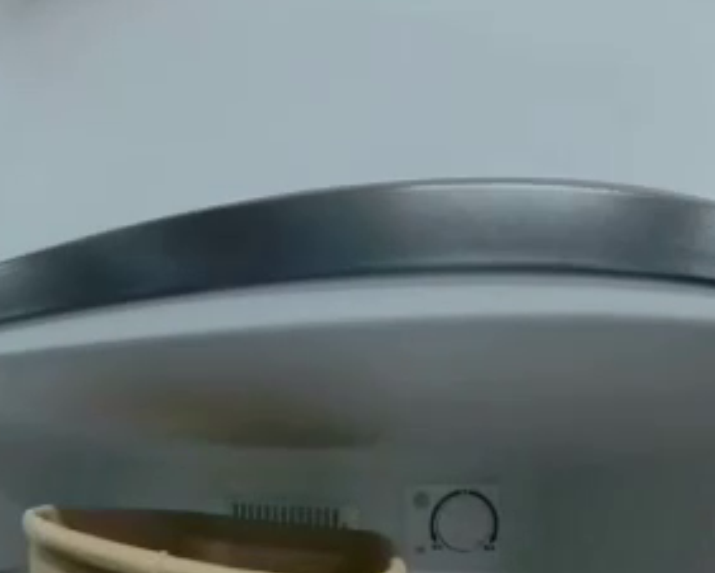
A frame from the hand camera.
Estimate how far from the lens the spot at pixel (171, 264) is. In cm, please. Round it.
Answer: About 8 cm
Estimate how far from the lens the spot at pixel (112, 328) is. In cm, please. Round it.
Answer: About 7 cm
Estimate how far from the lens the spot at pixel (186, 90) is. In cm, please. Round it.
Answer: About 55 cm
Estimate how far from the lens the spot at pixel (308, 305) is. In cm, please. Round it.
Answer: About 8 cm
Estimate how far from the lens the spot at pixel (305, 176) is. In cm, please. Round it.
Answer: About 46 cm
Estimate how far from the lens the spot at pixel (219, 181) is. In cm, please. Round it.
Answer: About 46 cm
